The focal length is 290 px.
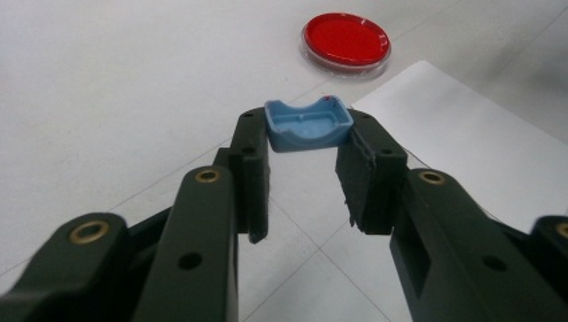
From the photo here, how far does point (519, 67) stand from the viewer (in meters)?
0.28

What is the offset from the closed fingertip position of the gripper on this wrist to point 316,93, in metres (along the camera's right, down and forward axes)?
(0.021, -0.050, 0.125)

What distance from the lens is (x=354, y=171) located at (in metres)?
0.09

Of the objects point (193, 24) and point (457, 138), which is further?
point (193, 24)

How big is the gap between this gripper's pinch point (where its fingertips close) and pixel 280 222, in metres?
0.07

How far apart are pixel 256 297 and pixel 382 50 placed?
22.1 cm

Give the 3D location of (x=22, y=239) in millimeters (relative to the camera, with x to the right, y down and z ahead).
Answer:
(-134, 40, 148)

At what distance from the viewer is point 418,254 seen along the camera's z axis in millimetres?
76

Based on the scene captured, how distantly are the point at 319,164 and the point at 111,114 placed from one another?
14.8 cm

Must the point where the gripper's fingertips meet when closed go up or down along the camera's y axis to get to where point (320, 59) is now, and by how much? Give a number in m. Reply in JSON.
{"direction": "up", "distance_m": 0.080}

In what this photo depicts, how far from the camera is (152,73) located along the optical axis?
230 mm

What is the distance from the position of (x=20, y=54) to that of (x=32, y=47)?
0.035 ft

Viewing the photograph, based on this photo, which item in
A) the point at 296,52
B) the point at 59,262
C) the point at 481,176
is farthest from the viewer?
the point at 296,52

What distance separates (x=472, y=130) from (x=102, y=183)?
0.857ft

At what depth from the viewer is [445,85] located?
0.25 meters

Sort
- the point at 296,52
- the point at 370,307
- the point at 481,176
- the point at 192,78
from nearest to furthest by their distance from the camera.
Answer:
the point at 370,307
the point at 481,176
the point at 192,78
the point at 296,52

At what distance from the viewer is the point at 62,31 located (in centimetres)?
25.0

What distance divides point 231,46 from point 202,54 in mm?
27

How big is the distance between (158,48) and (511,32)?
1.205 feet

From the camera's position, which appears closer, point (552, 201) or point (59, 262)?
point (59, 262)

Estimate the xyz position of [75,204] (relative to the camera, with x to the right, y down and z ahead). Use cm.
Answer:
(-11.7, 2.4, 16.2)

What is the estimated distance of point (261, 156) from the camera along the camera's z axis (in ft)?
0.27

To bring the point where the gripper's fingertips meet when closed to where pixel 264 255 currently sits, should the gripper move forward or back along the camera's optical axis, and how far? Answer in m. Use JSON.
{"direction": "forward", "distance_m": 0.047}

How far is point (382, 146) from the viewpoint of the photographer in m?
0.09

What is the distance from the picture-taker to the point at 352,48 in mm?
251

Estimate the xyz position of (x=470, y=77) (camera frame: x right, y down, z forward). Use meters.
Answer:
(0.171, -0.077, 0.265)

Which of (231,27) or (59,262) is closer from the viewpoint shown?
(59,262)
